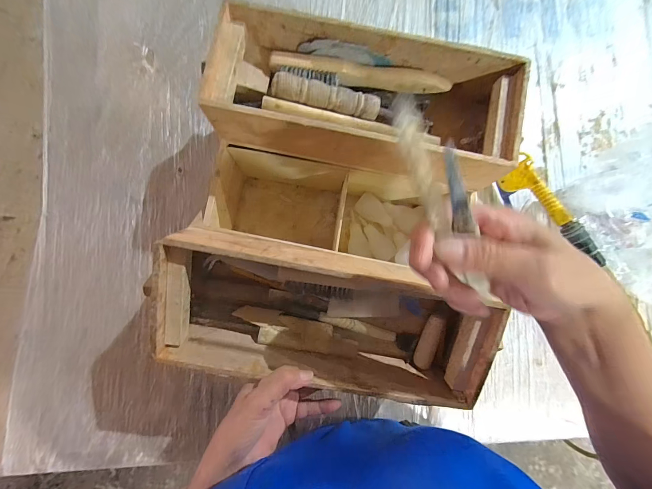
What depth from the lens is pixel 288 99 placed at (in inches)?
12.12

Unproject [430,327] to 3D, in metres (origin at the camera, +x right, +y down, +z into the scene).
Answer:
(0.117, 0.093, 0.334)

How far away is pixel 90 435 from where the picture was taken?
400mm

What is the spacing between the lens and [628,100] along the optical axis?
469 millimetres

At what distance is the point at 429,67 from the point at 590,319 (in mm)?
283

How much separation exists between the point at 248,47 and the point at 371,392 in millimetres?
396

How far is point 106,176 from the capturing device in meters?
0.450

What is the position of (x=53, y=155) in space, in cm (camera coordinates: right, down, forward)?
(-42.1, -13.7, 45.9)

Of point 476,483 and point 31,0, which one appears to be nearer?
point 476,483

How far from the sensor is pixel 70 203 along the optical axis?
44.7 cm

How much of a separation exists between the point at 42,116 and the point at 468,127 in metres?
0.634

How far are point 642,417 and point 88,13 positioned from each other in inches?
33.31

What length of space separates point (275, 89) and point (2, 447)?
577 mm

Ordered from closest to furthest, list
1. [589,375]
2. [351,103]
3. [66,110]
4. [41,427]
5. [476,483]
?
[476,483]
[589,375]
[351,103]
[41,427]
[66,110]

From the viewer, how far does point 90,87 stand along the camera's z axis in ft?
1.554

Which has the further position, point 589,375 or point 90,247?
point 90,247

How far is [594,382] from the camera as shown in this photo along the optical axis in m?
0.216

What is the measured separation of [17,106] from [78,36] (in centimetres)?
14.9

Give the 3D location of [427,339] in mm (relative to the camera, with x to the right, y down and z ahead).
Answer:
(114, 107, 335)

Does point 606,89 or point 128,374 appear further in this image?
point 606,89

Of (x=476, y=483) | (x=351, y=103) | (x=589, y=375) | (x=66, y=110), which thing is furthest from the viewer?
(x=66, y=110)

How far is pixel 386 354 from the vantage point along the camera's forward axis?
346mm

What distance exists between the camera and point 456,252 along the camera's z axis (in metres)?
0.178
